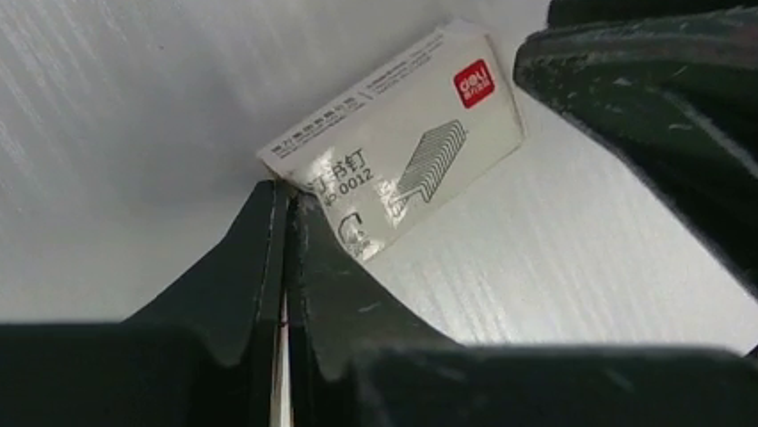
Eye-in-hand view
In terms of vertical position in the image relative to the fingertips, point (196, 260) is further down.
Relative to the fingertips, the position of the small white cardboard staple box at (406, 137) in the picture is higher.
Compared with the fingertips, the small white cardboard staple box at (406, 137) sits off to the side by 25 millimetres to the right.
